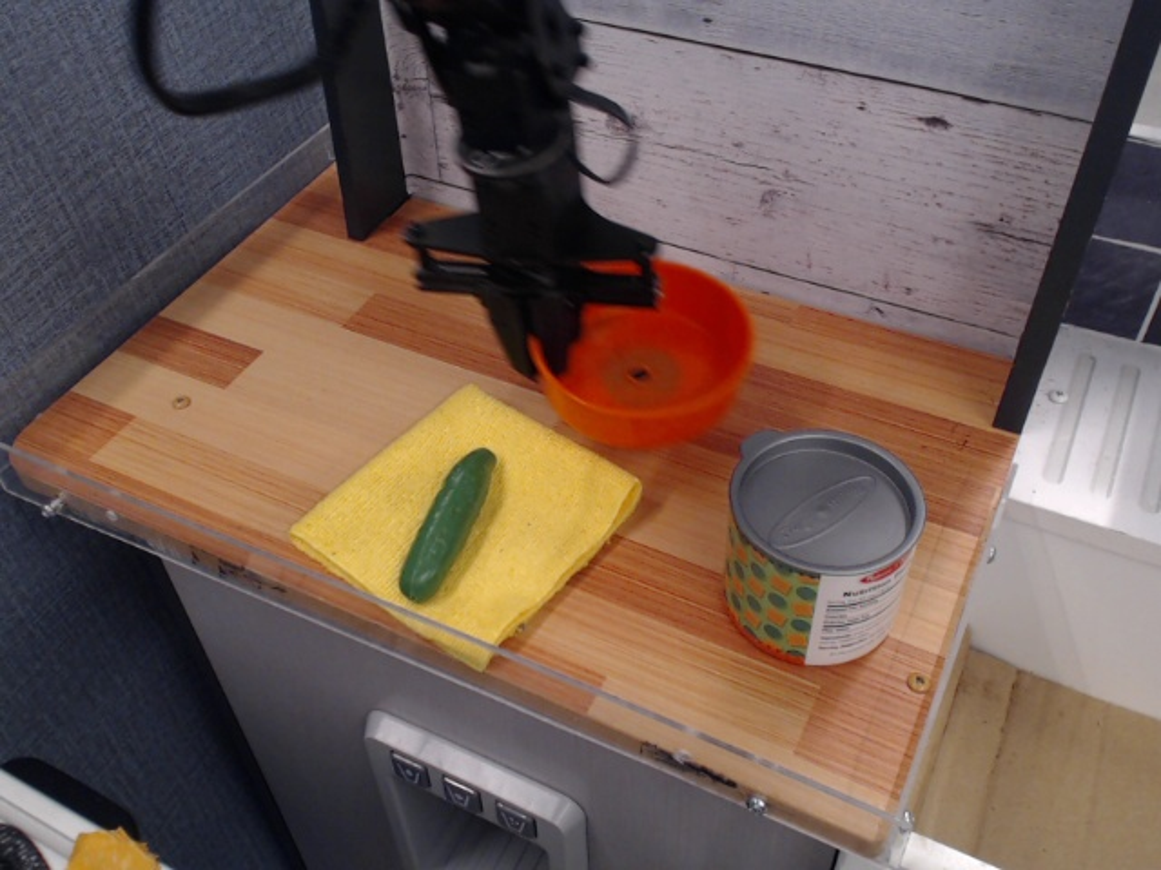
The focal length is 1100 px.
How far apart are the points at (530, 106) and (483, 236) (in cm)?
6.3
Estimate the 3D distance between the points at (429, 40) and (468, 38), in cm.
1.7
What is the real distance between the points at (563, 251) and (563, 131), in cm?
4.7
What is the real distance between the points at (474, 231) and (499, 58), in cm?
8.4
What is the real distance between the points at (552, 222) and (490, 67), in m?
0.066
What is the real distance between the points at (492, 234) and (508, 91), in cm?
6.4
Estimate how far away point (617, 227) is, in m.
0.426
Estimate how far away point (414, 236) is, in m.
0.438
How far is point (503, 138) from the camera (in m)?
0.383
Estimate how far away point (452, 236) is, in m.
0.435
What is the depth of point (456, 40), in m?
0.388
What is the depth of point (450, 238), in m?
0.434
